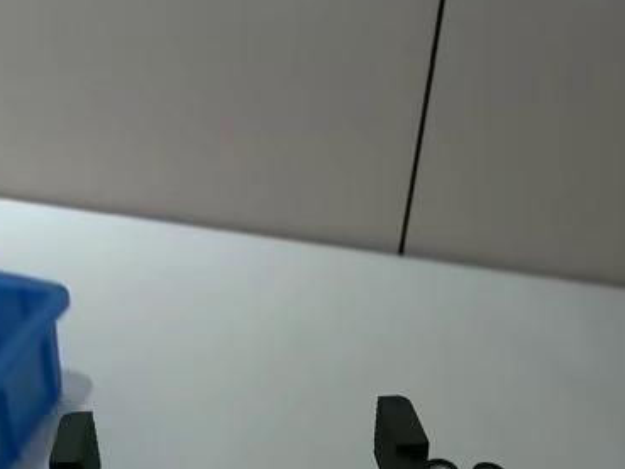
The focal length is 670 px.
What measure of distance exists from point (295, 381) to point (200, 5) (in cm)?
29.5

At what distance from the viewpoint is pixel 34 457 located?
34.0cm

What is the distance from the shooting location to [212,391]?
0.41m

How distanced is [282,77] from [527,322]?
0.26 m

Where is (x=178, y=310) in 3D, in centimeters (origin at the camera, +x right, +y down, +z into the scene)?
(-9.8, 5.6, 47.8)

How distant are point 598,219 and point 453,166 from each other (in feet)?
0.39

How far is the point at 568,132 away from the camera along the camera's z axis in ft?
1.71

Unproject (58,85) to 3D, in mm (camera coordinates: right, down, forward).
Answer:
(-219, -130, 556)

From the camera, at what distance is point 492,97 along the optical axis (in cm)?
51.8

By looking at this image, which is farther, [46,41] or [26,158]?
[26,158]

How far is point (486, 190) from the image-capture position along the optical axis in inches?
21.67

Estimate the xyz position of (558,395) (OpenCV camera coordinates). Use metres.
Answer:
(0.152, 0.101, 0.440)

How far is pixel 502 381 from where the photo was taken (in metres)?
0.45

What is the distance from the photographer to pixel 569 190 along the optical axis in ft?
1.77

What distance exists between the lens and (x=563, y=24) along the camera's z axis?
488 millimetres

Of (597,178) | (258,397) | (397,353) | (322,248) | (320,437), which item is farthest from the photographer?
(322,248)

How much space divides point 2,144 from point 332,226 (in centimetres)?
31.3

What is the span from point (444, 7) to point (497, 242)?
0.19 metres

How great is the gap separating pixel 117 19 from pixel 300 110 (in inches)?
6.50

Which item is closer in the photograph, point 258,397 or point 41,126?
point 258,397

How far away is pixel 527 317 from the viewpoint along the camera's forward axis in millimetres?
515

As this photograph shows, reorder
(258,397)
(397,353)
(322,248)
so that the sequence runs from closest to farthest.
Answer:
1. (258,397)
2. (397,353)
3. (322,248)

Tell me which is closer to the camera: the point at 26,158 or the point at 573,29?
the point at 573,29
